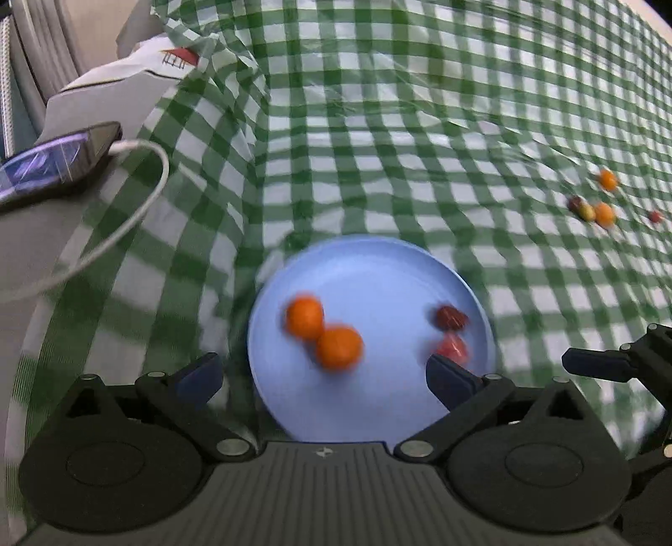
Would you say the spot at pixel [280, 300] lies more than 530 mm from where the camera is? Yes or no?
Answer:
No.
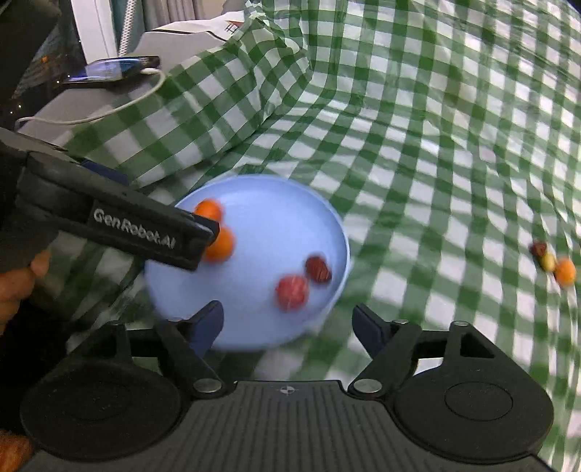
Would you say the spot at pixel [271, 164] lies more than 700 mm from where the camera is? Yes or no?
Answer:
No.
